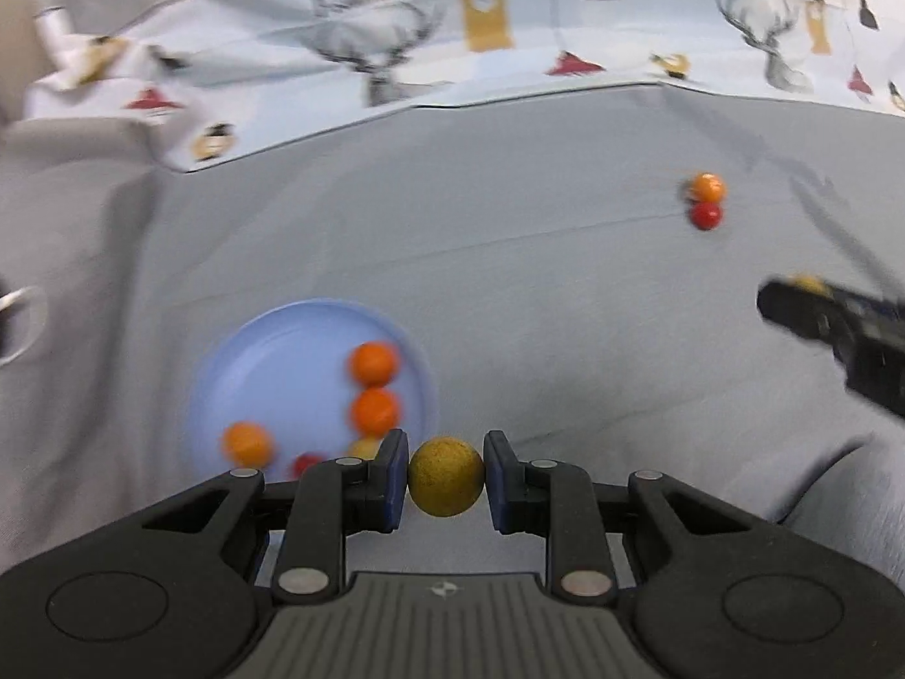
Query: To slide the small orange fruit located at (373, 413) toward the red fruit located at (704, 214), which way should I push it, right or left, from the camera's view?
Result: right
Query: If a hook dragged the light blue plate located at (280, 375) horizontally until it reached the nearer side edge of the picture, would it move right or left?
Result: left
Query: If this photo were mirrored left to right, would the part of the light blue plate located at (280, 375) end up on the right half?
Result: yes
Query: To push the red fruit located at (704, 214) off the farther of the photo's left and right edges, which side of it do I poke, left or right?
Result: right
